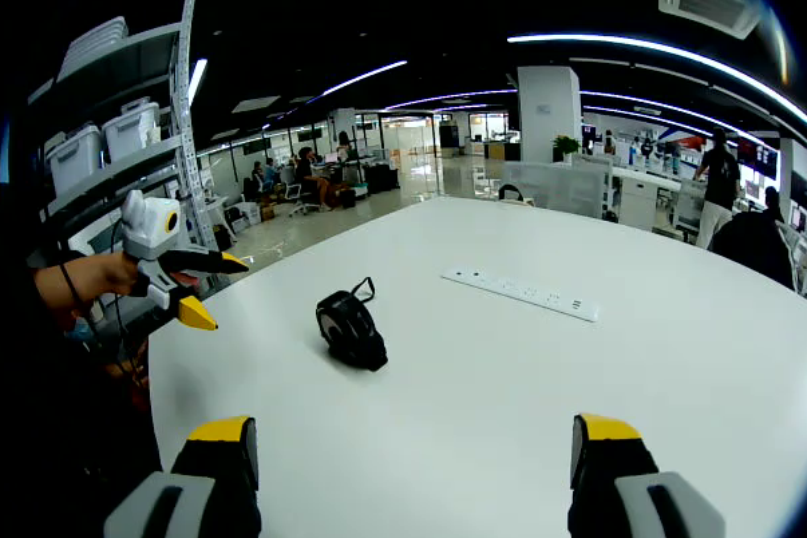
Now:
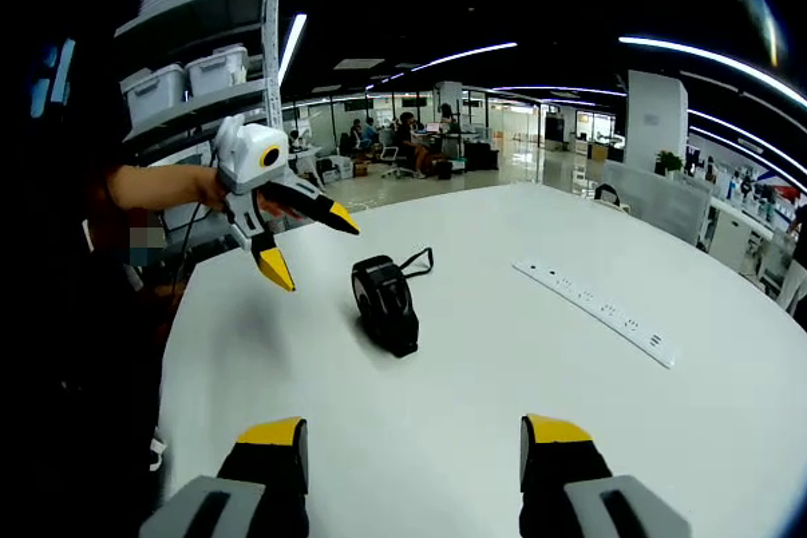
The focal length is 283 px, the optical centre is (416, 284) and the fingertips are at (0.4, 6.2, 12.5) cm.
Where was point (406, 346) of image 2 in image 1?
[378, 360]
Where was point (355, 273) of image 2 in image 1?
[321, 311]
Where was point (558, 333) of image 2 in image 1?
[495, 320]
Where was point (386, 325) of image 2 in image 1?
[357, 348]
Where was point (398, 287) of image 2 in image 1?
[362, 313]
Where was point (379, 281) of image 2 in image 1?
[346, 312]
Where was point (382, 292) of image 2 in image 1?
[351, 321]
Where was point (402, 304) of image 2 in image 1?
[368, 327]
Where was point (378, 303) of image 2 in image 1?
[349, 330]
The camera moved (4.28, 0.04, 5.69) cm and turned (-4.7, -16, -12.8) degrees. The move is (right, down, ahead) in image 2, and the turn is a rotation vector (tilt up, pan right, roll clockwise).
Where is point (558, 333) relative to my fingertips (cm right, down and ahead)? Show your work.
Match in image 1: (495, 320)
Lens distortion: too large to triangulate
Estimated depth ≈ 30.5 cm
Right of the camera ≈ 17.1 cm
Down from the camera ≈ 5.9 cm
Offset = (right, down, depth) − fingertips = (17.1, 5.9, 30.5) − (0.4, 6.2, 12.5) = (16.7, -0.3, 18.0) cm
Between the fingers? no
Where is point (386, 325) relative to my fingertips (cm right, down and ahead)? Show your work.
Match in image 1: (357, 348)
Lens distortion: small
Without the rotation = (357, 348) rotated by (4.7, 16, 12.8) degrees = (427, 317)
Parallax in x = 427 − 386 = 41 px
Pixels from centre = 427 − 416 = 11 px
Depth = (focal length × move right − pixels from centre × move ahead) / parallax = (283 × 4.28 − 11 × 5.69) / 41 = (1211.24 − 62.59) / 41 = 1148.65 / 41 = 28.0 cm
Right of the camera = (x − centre x) × depth / focal length = (386 − 416) × 28.0 / 283 = -3.0 cm
Down from the camera = (y − centre y) × depth / focal length = (325 − 284) × 28.0 / 283 = 4.1 cm
Offset = (right, down, depth) − fingertips = (-3.0, 4.1, 28.0) − (0.4, 6.2, 12.5) = (-3.4, -2.1, 15.5) cm
Between the fingers? no
